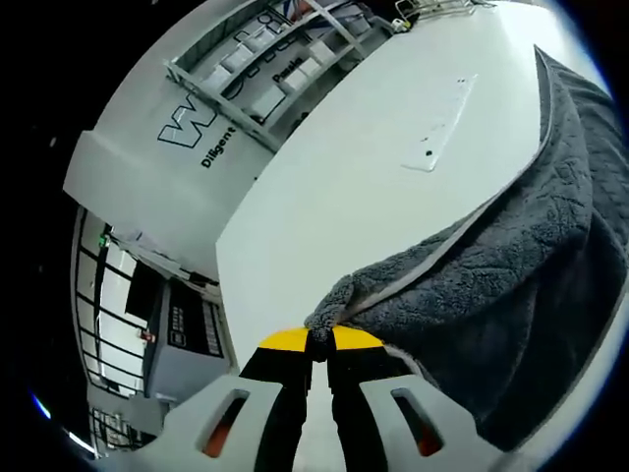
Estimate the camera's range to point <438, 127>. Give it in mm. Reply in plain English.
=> Seen from the camera, point <438, 127> lies at a depth of 258 millimetres.
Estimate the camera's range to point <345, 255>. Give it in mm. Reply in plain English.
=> Seen from the camera, point <345, 255> lies at a depth of 282 millimetres.
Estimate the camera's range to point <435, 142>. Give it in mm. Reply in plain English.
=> Seen from the camera, point <435, 142> lies at a depth of 252 millimetres.
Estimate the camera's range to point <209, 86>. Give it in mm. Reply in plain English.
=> Seen from the camera, point <209, 86> lies at a depth of 1326 millimetres.
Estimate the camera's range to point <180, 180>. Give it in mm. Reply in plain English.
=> Seen from the camera, point <180, 180> lies at a depth of 1869 millimetres.
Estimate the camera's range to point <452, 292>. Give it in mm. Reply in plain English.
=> Seen from the camera, point <452, 292> lies at a depth of 132 millimetres.
